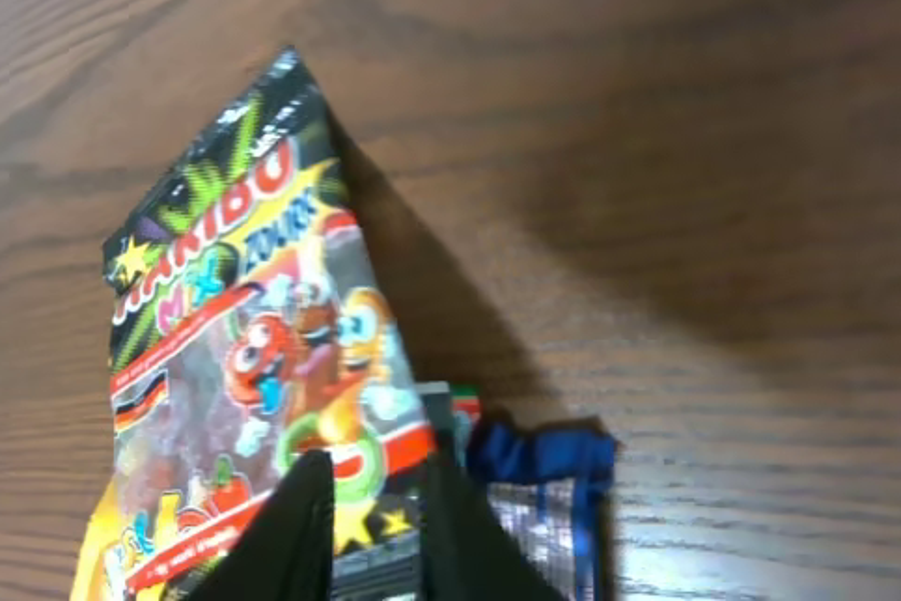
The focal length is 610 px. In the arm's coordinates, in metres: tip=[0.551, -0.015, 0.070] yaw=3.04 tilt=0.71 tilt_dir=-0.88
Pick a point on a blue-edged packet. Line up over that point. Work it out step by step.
Blue-edged packet: pixel (543, 471)
Spot straight below the gripper: (518, 399)
Error right in the image ≈ 0.008 m
Error up in the image ≈ -0.016 m
Image right, in the arm's axes = (cos(yaw), sin(yaw)) = (cos(3.04), sin(3.04)) = (-0.995, 0.101)
Image up, in the arm's axes = (-sin(yaw), cos(yaw)) = (-0.101, -0.995)
Move = error right × image right + error up × image up = 0.008 × (-0.995, 0.101) + (-0.016) × (-0.101, -0.995) = (-0.006, 0.017) m
Target = tip + move = (0.551, -0.015) + (-0.006, 0.017) = (0.545, 0.002) m
Distance to move = √((-0.006)² + 0.017²) = 0.018 m
Lined up to begin with (within 0.02 m)? 0.018 < 0.02, so yes
